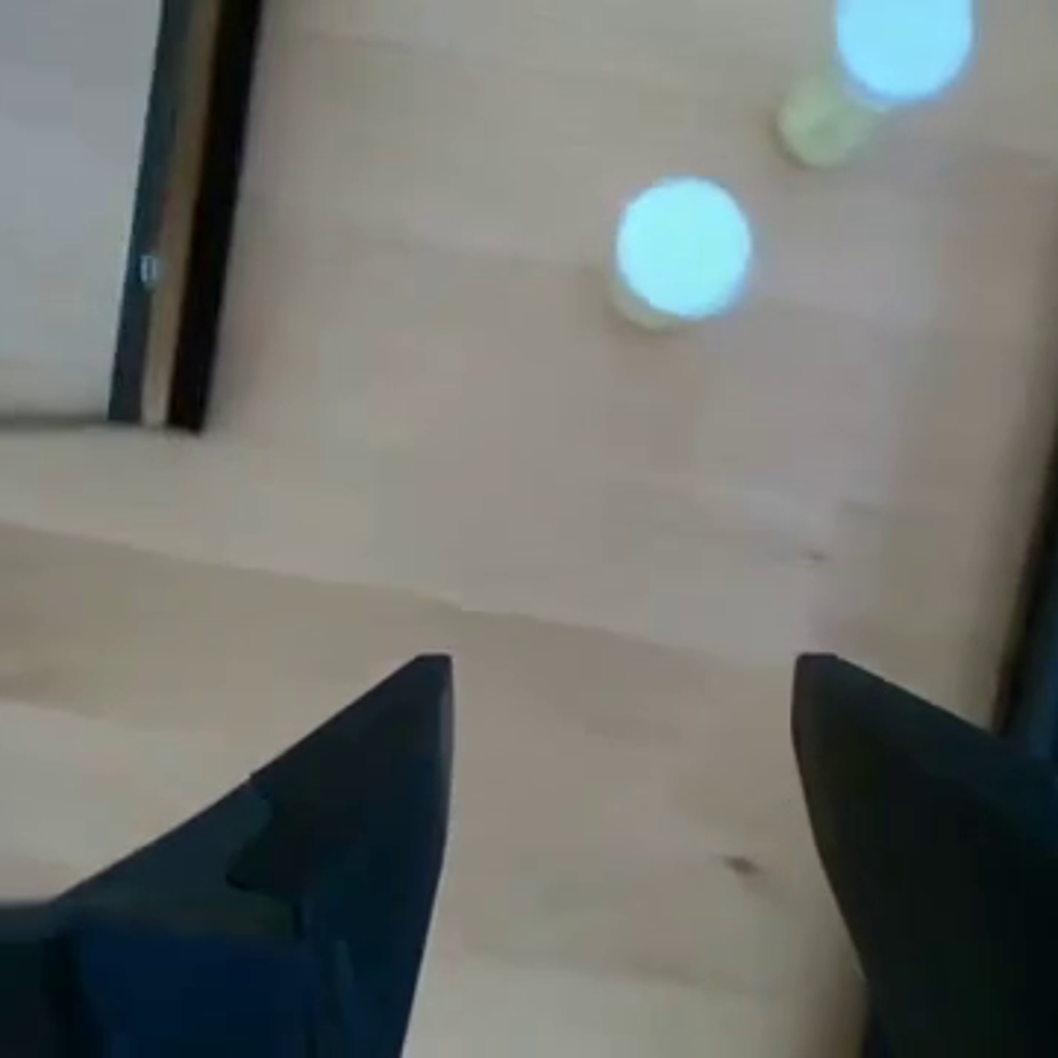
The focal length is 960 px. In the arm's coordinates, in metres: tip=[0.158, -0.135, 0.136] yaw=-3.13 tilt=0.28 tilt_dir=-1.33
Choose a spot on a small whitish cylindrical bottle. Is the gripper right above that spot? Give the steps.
Small whitish cylindrical bottle: pixel (871, 54)
Spot straight below the gripper: (628, 535)
Offset right in the picture ≈ 0.045 m
Offset up in the picture ≈ 0.100 m
Picture right, in the arm's axes = (cos(yaw), sin(yaw)) = (cos(-3.13), sin(-3.13)) = (-1.000, -0.012)
Picture up, in the arm's axes = (-sin(yaw), cos(yaw)) = (0.012, -1.000)
Move = offset right × picture right + offset up × picture up = 0.045 × (-1.000, -0.012) + 0.100 × (0.012, -1.000) = (-0.044, -0.101) m
New position = tip + move = (0.158, -0.135) + (-0.044, -0.101) = (0.114, -0.236) m
Distance to move = √((-0.044)² + (-0.101)²) = 0.110 m
Lined up (within 0.02 m)? 0.110 ≥ 0.02, so no
